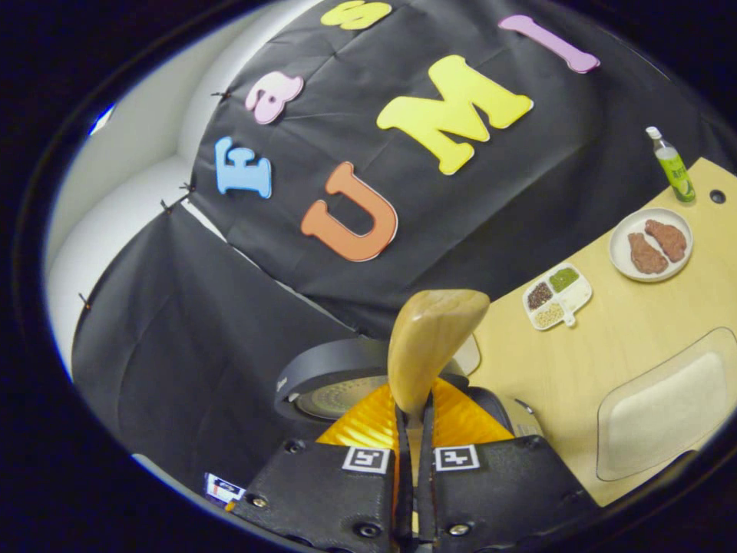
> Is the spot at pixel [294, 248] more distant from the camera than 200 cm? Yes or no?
No
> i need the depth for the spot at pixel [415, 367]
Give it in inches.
3.6 in
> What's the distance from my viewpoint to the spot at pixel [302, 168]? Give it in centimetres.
69.9 cm
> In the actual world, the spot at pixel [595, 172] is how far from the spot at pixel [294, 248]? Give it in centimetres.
97.2 cm
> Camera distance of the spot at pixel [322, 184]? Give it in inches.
28.1 in
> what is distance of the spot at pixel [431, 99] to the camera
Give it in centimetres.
47.3 cm
